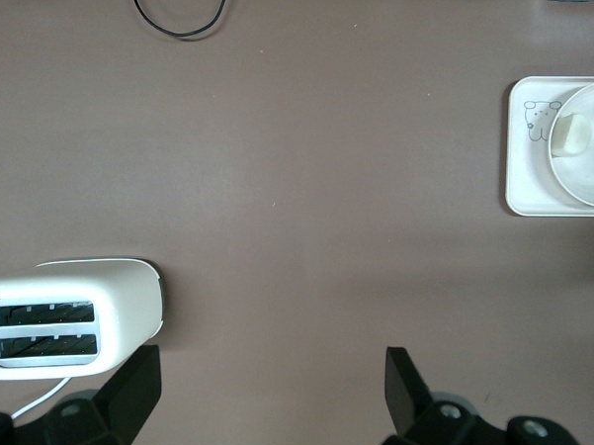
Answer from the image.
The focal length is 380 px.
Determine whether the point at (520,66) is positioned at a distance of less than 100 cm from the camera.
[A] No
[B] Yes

[B] Yes

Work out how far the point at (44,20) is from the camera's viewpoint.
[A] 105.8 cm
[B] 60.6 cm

[B] 60.6 cm

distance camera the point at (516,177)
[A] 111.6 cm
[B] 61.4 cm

[B] 61.4 cm

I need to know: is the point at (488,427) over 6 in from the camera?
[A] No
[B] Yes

[A] No

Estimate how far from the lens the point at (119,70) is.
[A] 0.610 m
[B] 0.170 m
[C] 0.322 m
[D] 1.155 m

[A] 0.610 m

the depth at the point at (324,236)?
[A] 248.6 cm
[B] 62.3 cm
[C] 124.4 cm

[B] 62.3 cm

